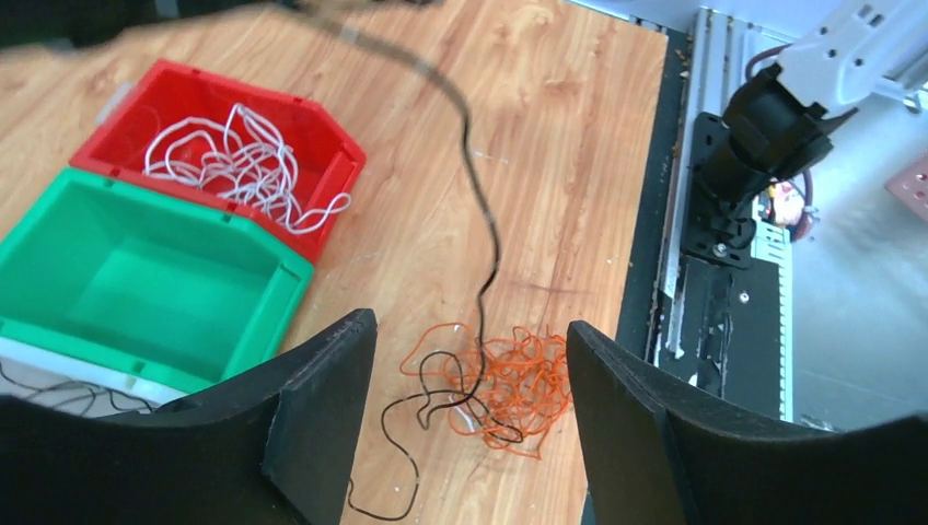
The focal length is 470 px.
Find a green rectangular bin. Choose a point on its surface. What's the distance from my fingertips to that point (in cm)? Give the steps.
Where the fingertips would meet: pixel (470, 326), depth ~ 14.9 cm
Green rectangular bin: pixel (152, 287), depth ~ 38.3 cm
Ahead = object depth - fingertip depth = 38.3 - 14.9 = 23.4 cm
Right of the fingertips ~ -26.1 cm
Down from the fingertips ~ -0.2 cm
Straight-line distance = sqrt(ahead**2 + right**2 + down**2) = sqrt(23.4**2 + (-26.1)**2 + (-0.2)**2) = 35.1 cm
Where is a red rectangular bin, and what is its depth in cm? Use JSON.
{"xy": [178, 92], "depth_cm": 40.0}
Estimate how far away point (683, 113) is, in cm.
57.1
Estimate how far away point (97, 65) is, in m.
0.47
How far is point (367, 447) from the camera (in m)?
0.36
